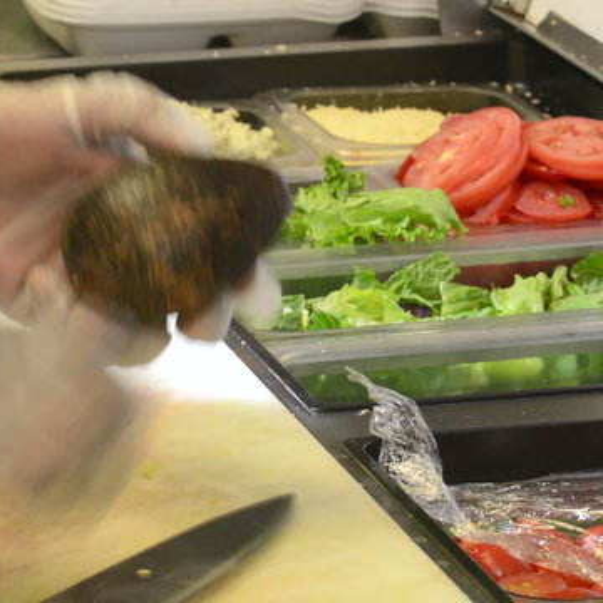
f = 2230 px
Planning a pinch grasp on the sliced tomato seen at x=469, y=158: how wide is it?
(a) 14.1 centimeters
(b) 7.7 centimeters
b

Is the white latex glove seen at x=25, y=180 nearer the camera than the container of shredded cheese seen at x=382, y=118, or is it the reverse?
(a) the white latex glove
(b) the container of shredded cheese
a

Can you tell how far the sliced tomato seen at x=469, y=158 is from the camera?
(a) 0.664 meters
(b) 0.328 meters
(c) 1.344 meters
c

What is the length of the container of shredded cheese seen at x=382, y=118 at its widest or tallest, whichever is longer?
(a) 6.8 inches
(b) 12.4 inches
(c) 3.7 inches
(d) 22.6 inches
a

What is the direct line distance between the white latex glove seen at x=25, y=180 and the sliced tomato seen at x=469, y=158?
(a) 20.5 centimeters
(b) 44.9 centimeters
b

